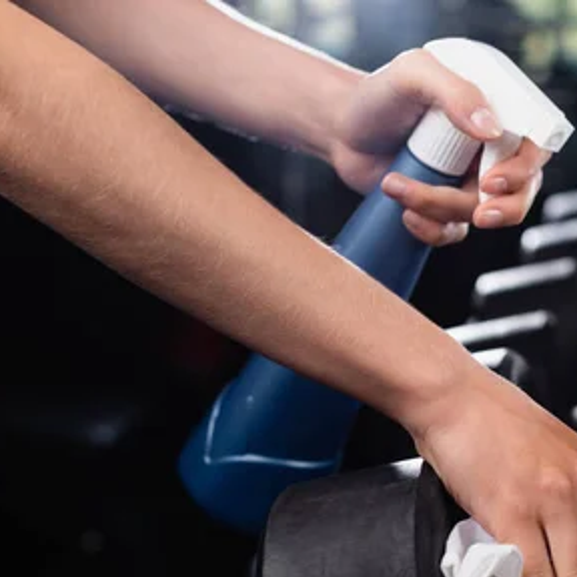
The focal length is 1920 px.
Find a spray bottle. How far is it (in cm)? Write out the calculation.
Pixel: (379, 243)
Endpoints: (211, 515), (515, 67)
Size in the image = sqrt((515 - 211)^2 + (515 - 67)^2) = 541 px
Actual size: about 30.3 cm
Depth = focal length * actual size / size in the image = 1920 * 30.3 / 541 = 107.5 cm
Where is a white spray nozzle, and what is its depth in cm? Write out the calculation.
Pixel: (503, 105)
Endpoints: (417, 125), (557, 107)
Size in the image = sqrt((557 - 417)^2 + (125 - 107)^2) = 141 px
Actual size: about 7.4 cm
Depth = focal length * actual size / size in the image = 1920 * 7.4 / 141 = 100.8 cm
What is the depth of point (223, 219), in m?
0.861
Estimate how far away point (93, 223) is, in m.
0.853
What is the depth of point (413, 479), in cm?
87.7
